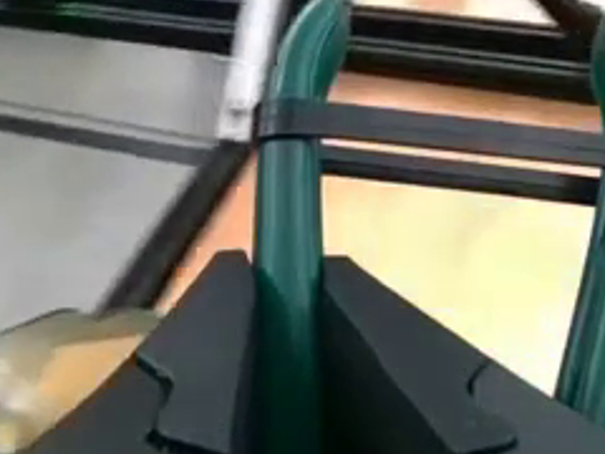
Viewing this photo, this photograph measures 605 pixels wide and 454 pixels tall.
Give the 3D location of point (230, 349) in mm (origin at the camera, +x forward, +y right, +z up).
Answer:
(78, -7, -11)

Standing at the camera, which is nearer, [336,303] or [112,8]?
[336,303]

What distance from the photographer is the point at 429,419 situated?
0.07 meters

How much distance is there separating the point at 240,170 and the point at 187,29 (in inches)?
6.71

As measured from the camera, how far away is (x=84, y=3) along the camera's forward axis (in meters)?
0.67

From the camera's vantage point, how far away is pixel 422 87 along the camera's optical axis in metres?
0.58

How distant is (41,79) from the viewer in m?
2.24

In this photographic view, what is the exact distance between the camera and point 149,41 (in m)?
0.65

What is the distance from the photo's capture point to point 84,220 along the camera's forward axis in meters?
1.77

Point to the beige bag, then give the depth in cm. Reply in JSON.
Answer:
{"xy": [51, 384], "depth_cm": 20.7}

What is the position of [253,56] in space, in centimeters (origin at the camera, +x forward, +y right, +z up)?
(53.8, -3.3, 11.3)

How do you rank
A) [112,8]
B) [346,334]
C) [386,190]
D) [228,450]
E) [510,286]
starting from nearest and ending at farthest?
[228,450] → [346,334] → [510,286] → [386,190] → [112,8]

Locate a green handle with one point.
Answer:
(291,81)

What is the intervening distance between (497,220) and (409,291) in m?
0.07

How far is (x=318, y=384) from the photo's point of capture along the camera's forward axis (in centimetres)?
9.3

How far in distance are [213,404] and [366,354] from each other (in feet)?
0.06

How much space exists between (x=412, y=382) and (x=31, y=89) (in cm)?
229.9

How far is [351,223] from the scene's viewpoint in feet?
1.54

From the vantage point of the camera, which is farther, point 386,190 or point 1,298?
point 1,298
